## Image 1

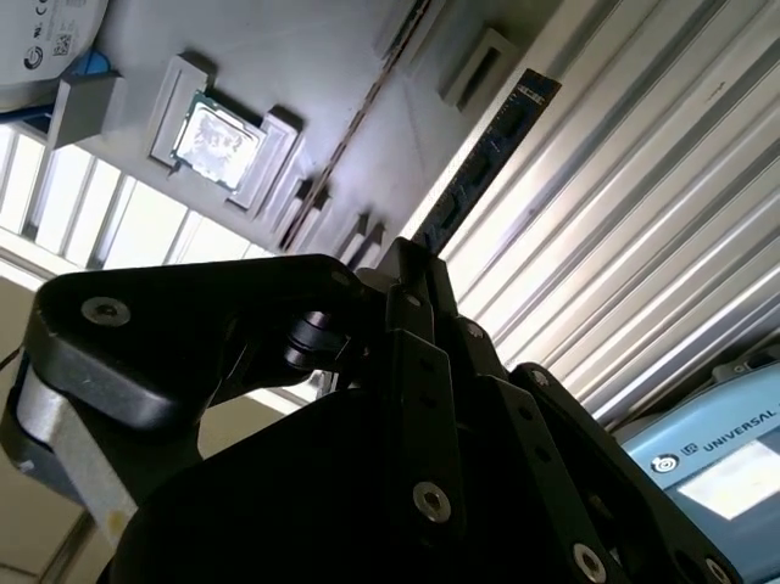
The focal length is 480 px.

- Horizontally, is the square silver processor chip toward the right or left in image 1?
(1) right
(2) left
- 2
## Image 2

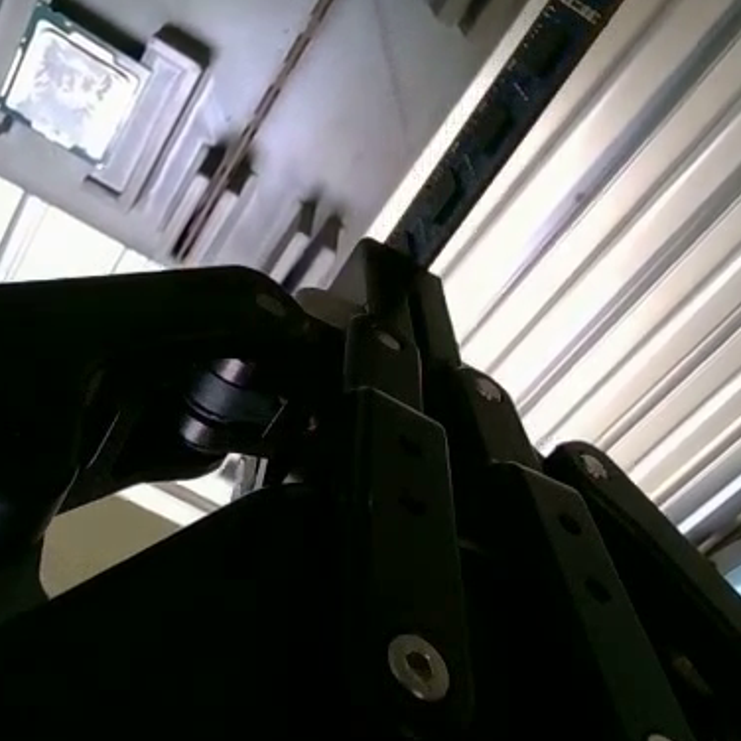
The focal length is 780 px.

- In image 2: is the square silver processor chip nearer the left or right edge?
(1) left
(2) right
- 1
